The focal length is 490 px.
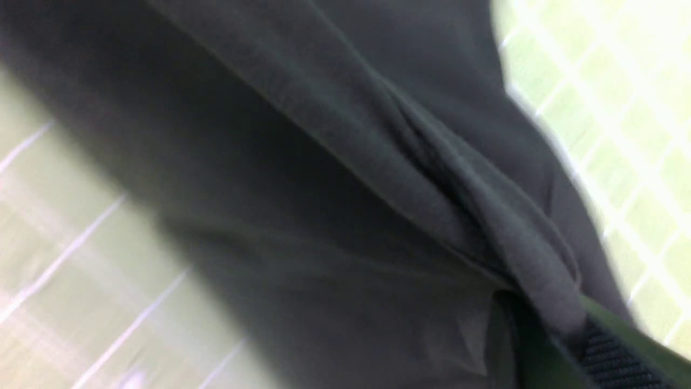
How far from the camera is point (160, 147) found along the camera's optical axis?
0.25 meters

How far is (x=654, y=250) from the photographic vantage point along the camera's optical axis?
34.7 centimetres

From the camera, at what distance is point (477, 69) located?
30.4 cm

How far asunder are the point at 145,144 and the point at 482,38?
20.7 centimetres

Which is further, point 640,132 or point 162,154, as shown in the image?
point 640,132

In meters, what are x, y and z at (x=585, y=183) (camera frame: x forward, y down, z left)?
(0.331, -0.013, -0.155)

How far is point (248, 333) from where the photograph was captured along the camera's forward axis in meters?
0.27

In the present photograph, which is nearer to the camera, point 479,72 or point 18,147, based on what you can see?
point 18,147

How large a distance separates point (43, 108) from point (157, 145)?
5.6cm

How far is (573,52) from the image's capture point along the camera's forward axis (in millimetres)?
325

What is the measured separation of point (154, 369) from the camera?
26.1 centimetres

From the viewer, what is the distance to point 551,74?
1.057ft

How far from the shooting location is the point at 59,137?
0.25 m

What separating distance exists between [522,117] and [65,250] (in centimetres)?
27.2

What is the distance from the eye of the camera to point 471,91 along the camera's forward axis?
303 millimetres

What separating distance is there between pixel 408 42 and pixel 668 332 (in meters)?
0.28

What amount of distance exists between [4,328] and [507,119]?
0.30 m

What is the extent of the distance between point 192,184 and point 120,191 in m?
0.04

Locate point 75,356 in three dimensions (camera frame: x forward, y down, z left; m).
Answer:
(0.250, 0.078, 0.142)

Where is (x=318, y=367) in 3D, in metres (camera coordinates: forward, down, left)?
(0.276, 0.092, 0.021)

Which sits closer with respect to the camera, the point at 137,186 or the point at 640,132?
the point at 137,186
